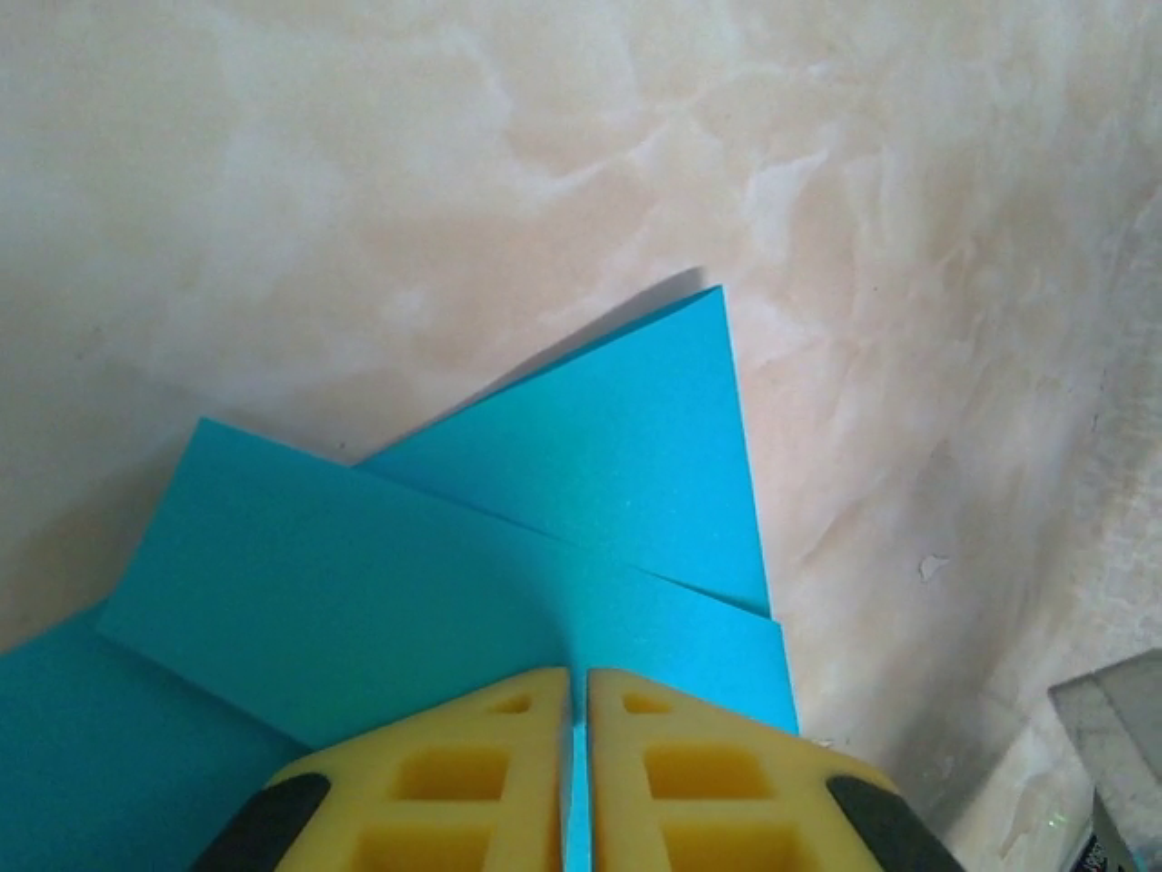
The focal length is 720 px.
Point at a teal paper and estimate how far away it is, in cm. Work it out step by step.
Position in the image: (610, 453)
Edge pixels: (565, 539), (645, 319)
Size in the image = √((645 − 565)² + (539 − 319)²) = 234 px
Real size ≈ 2.9 cm
Depth = focal length × real size / size in the image = 720 × 2.9 / 234 = 8.9 cm
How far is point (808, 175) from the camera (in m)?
0.11
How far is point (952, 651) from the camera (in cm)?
18.4
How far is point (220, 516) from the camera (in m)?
0.06
